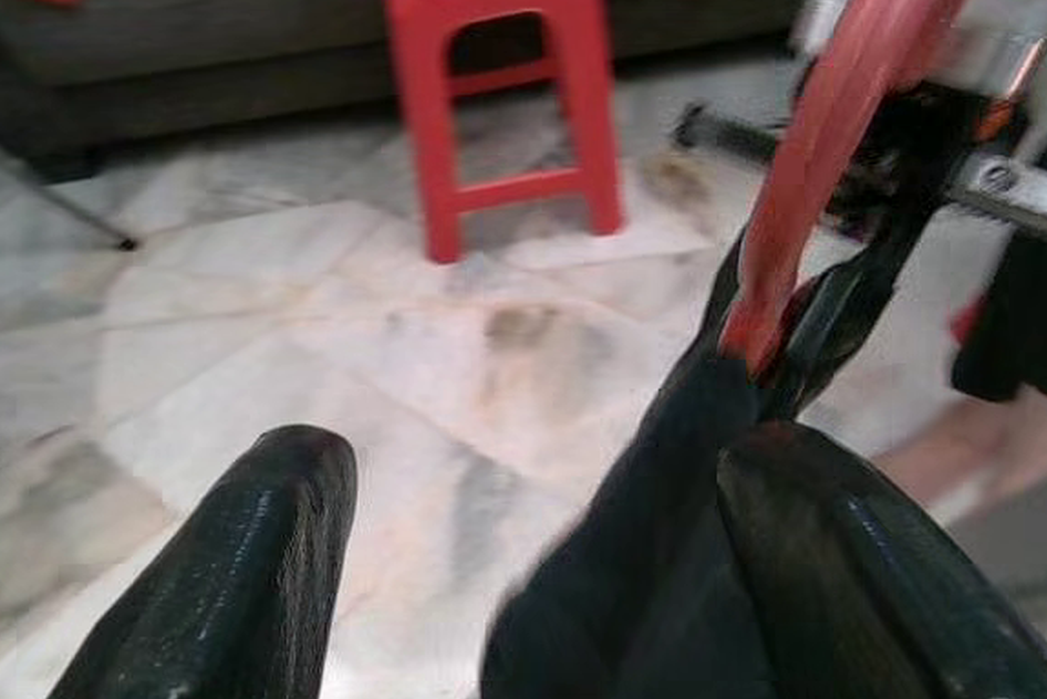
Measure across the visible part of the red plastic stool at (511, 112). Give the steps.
Real size ≈ 29.7 cm
Edge pixels: (409, 122), (609, 104)
Size in the image = sqrt((609 - 409)^2 + (122 - 104)^2) = 201 px
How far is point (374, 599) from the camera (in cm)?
92.5
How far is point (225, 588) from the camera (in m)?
0.06
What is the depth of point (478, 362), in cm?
111.0
